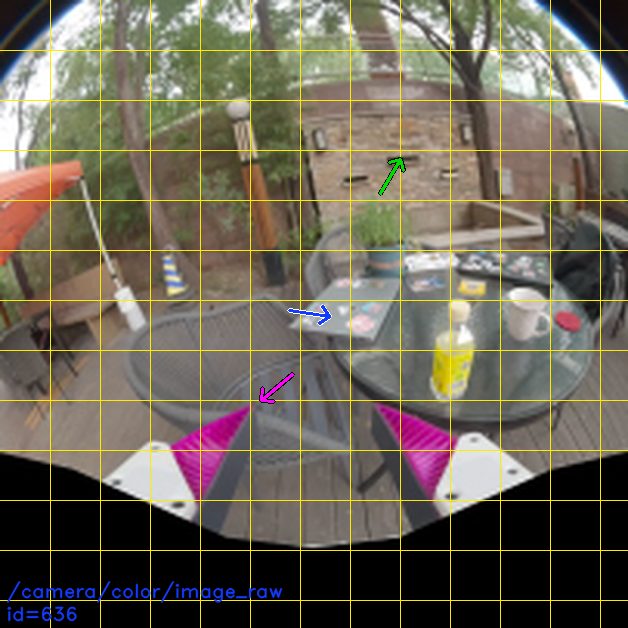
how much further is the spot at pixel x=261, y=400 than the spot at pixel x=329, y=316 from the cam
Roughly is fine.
~214 mm

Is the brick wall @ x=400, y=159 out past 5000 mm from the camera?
No

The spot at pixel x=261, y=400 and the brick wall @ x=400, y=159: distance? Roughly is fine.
~3333 mm

